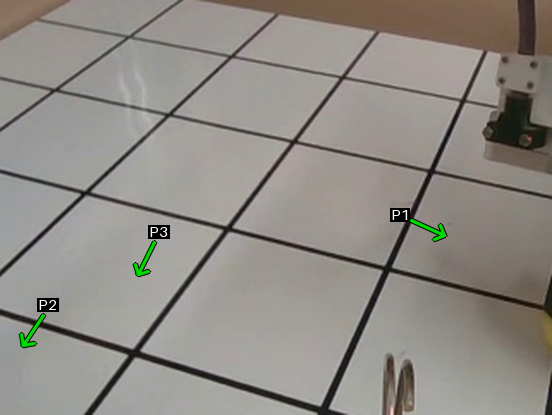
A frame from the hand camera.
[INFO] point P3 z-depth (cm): 39.1
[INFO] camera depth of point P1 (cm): 40.0
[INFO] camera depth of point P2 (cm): 35.7
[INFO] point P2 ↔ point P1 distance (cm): 23.5
